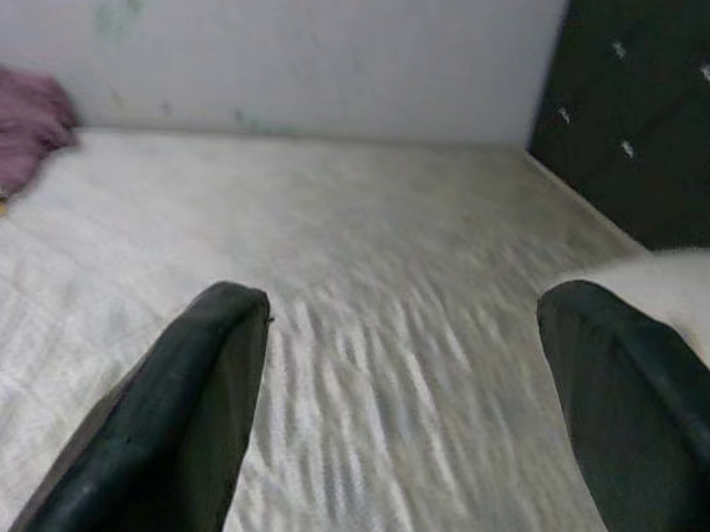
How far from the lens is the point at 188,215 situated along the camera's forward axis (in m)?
0.984

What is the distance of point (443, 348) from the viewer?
726 millimetres

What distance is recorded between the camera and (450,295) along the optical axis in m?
0.838

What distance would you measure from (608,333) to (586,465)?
2.5 centimetres

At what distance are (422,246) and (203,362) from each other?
0.907 m

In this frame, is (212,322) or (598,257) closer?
(212,322)

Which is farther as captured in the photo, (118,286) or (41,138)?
(41,138)

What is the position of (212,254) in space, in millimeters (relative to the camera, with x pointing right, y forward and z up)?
(-247, 878, 20)

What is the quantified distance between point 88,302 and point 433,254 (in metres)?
0.577

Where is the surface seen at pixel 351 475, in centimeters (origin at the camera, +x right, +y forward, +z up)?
(-0.4, 54.0, -22.5)

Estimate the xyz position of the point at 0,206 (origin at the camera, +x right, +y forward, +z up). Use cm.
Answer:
(-64.8, 93.7, 10.8)

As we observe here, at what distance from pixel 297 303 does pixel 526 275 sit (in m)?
0.423

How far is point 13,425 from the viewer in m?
0.561

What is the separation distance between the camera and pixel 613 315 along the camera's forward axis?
0.266ft

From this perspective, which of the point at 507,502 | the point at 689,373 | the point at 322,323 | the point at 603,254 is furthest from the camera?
the point at 603,254

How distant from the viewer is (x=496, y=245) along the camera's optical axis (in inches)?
39.16

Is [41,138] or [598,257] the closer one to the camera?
[598,257]

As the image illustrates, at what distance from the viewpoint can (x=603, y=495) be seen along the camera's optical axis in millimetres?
80

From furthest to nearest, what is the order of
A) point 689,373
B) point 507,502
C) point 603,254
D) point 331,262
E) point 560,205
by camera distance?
point 560,205, point 603,254, point 331,262, point 507,502, point 689,373

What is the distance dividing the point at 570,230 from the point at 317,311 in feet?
2.044

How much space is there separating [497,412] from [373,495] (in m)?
0.202

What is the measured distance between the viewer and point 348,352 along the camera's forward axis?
70.0 centimetres

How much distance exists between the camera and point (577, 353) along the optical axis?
88 mm
